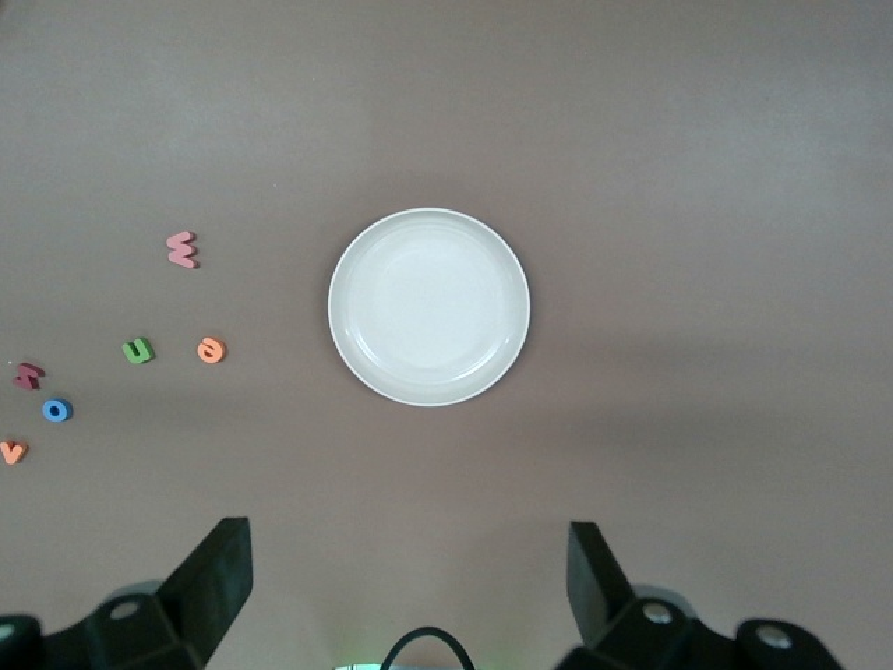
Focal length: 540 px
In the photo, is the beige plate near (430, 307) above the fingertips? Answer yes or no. Yes
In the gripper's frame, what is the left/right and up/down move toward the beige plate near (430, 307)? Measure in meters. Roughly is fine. Left 0.01 m; up 0.04 m
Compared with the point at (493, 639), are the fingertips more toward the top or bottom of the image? Top
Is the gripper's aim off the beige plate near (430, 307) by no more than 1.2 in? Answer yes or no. No
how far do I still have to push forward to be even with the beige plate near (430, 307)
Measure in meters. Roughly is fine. 0.40 m
